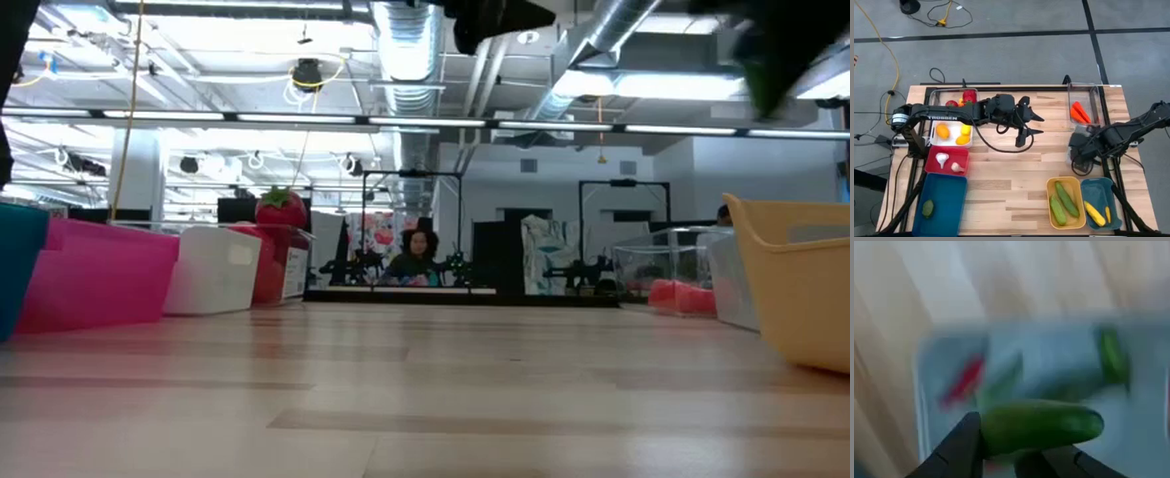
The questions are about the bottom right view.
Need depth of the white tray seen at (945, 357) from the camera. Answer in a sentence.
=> The white tray seen at (945, 357) lies at roughly 25.9 cm from the camera.
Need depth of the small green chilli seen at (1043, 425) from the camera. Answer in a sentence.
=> The small green chilli seen at (1043, 425) lies at roughly 7.7 cm from the camera.
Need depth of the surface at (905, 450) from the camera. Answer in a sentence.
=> The surface at (905, 450) lies at roughly 26.1 cm from the camera.
